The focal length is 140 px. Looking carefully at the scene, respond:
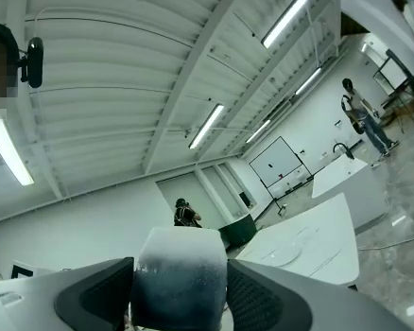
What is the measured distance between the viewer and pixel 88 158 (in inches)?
77.98

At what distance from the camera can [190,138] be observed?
12.094 ft

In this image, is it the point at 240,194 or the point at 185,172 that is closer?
the point at 185,172

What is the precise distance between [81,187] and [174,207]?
2272mm

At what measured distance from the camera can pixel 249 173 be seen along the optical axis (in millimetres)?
6129

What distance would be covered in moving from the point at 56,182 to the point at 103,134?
120.4cm

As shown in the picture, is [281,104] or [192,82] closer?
[192,82]

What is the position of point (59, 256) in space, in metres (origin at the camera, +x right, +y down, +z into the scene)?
(-2.572, 1.528, 1.361)

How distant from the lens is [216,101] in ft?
10.138

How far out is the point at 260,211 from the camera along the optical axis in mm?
5113

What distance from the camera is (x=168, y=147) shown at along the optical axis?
3376 millimetres

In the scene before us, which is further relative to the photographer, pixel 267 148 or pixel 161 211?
pixel 267 148

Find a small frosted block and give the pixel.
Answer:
(178, 285)

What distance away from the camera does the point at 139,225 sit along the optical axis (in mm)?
2639

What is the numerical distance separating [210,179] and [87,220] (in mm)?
3866

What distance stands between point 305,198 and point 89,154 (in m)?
5.257

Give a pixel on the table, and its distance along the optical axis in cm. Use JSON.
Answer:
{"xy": [312, 236], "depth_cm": 56.5}

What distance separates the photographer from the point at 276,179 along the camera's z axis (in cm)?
397.5

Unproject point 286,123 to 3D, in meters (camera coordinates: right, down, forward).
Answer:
(3.079, -1.670, 5.319)
